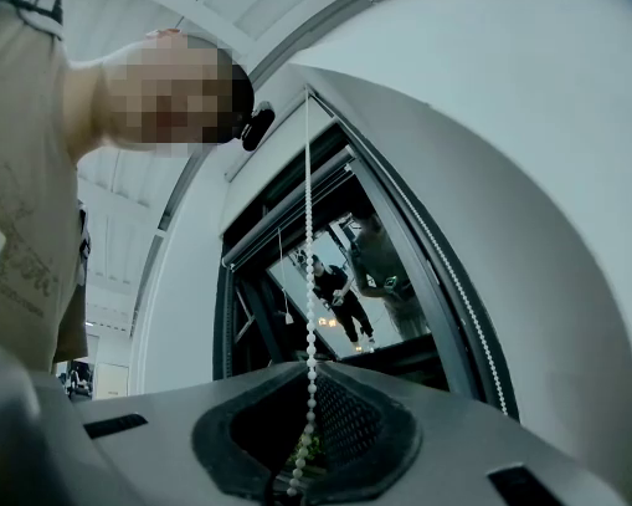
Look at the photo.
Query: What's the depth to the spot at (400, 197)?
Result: Around 34.2 cm
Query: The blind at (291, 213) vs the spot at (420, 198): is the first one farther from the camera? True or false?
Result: True
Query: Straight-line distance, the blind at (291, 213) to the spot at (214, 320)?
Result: Around 51.9 cm
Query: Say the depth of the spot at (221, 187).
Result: Around 112.2 cm
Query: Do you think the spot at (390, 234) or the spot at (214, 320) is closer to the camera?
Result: The spot at (390, 234)
